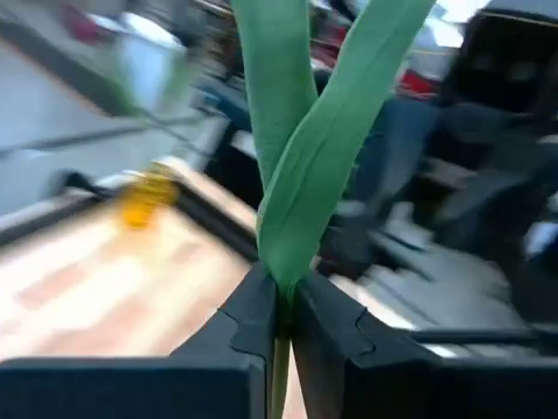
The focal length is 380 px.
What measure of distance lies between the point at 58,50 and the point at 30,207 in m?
3.313

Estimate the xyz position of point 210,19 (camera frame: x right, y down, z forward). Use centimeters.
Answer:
(-85.9, -237.8, 465.6)

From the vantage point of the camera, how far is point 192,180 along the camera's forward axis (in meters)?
0.787

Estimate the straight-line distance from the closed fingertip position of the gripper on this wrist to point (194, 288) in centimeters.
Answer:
47.7

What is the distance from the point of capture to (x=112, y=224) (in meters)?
0.562

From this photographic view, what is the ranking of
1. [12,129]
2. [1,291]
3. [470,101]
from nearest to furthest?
[470,101] < [1,291] < [12,129]

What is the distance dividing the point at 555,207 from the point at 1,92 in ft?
9.066

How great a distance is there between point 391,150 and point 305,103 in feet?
0.348

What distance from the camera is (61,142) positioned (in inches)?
82.40

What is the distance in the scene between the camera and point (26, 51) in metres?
2.723

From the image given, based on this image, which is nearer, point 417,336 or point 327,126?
point 327,126

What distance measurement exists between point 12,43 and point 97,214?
3.054 metres

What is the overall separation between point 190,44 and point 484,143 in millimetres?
4224

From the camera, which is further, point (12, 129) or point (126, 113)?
point (126, 113)

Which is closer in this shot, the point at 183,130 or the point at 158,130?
the point at 158,130

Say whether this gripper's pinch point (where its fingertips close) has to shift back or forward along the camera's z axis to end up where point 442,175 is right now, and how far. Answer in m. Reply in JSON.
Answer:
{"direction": "forward", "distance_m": 0.089}

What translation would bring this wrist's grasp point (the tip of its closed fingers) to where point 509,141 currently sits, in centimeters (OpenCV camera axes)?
(10.8, -5.2, 7.7)

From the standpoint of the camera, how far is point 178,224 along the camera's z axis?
66.1 cm

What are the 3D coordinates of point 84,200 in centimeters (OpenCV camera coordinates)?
(-29.5, -1.3, 54.5)

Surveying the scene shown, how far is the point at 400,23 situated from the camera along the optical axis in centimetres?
8.7

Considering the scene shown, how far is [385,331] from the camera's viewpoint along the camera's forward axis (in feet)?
0.223

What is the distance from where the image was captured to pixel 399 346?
63 mm

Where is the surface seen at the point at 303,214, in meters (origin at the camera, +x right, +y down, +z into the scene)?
(0.006, 0.001, 0.093)

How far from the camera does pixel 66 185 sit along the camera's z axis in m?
0.548

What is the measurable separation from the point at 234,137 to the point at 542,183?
139.0cm

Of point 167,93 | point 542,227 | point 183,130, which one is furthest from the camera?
point 167,93

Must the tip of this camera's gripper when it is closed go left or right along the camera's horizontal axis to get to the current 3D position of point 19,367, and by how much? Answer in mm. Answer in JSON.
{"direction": "left", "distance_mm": 25}
